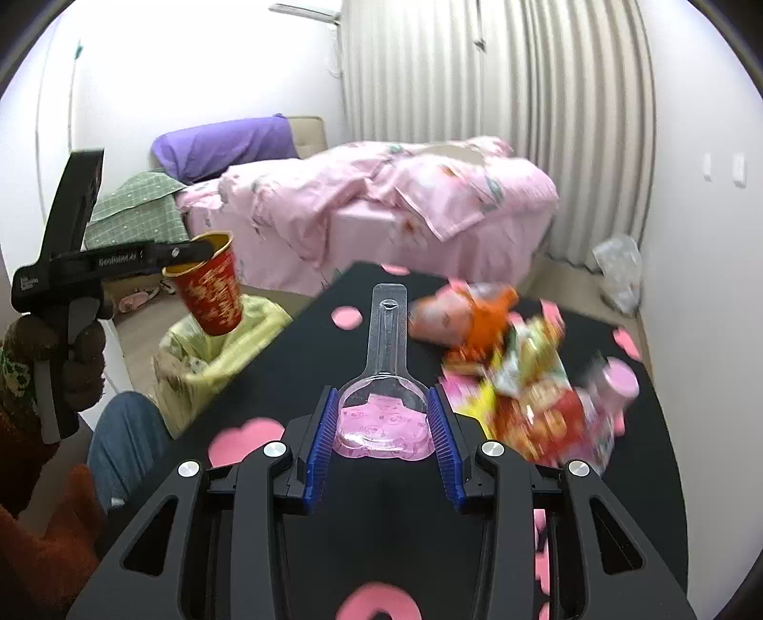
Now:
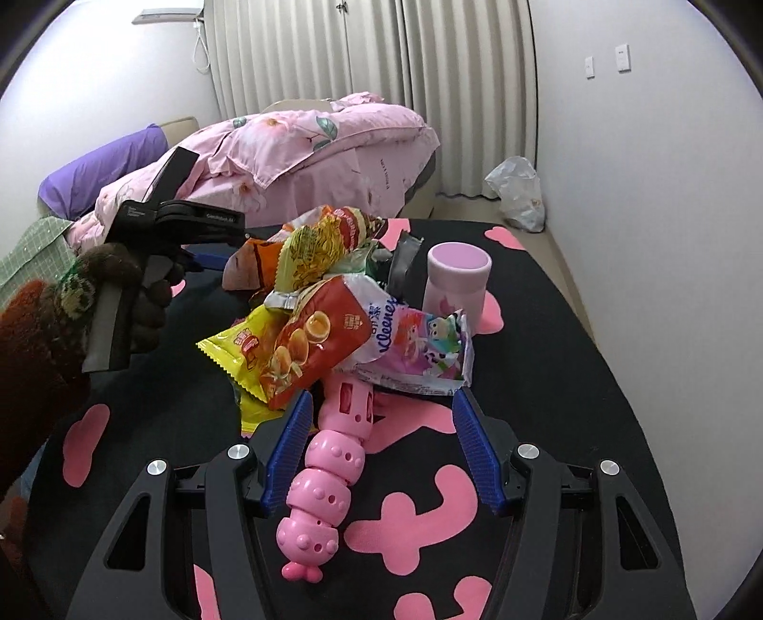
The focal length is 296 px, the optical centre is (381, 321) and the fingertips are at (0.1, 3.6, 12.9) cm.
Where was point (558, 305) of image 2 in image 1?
[657, 412]
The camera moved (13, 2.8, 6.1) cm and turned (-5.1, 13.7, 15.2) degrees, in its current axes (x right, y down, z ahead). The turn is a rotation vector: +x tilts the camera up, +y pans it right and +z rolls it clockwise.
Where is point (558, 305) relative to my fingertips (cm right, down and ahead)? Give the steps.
In image 1: (657, 412)
Lens distortion: too large to triangulate
Depth by eye ≈ 27.3 cm
Right of the camera ≈ 18.8 cm
Down from the camera ≈ -1.6 cm
Offset = (right, down, depth) − fingertips = (18.8, -1.6, 27.3) − (0.1, 3.6, 12.9) = (18.7, -5.2, 14.4) cm
Would closing now pinch that exact spot? no
